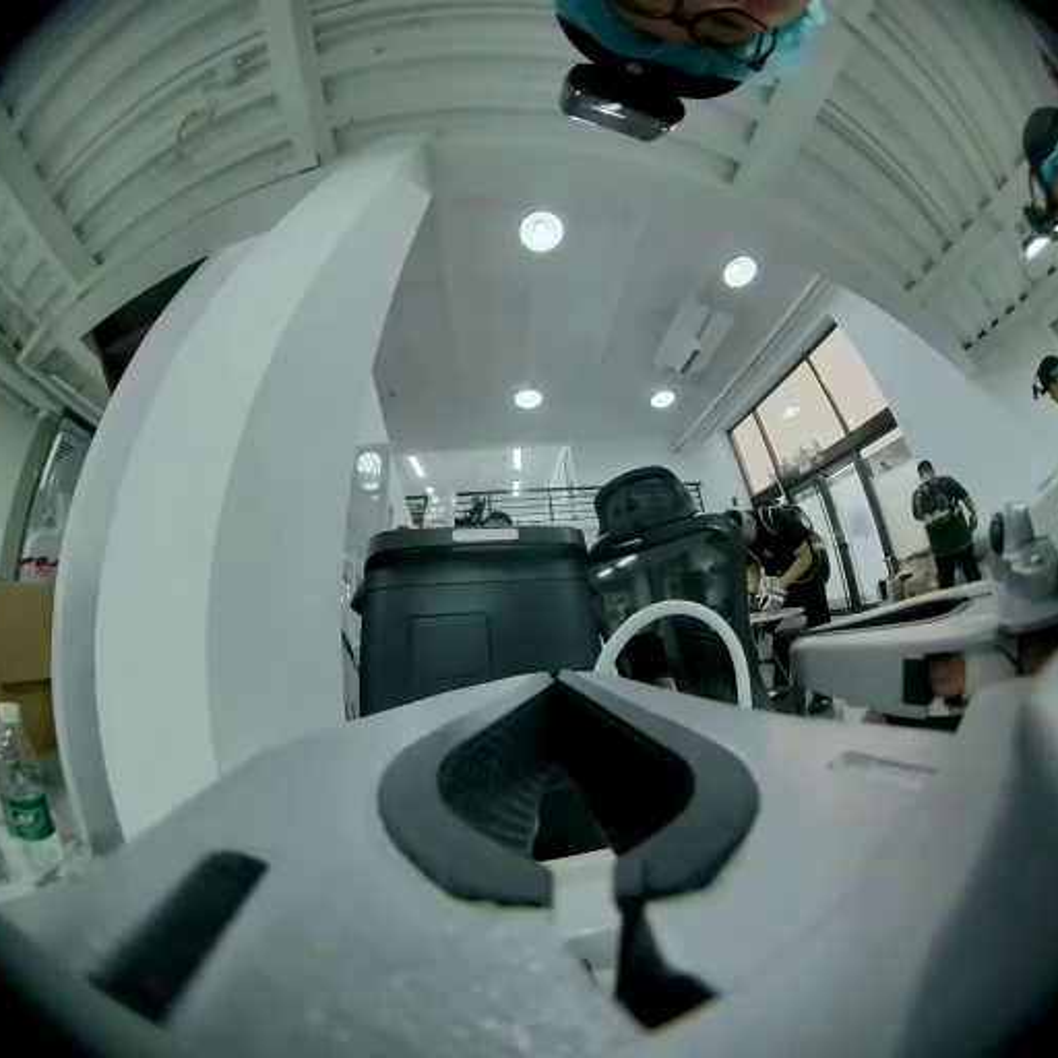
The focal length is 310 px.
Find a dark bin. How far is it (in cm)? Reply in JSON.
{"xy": [459, 608], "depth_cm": 59.8}
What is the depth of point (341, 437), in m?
0.420
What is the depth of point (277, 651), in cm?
25.4
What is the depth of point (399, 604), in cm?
57.9
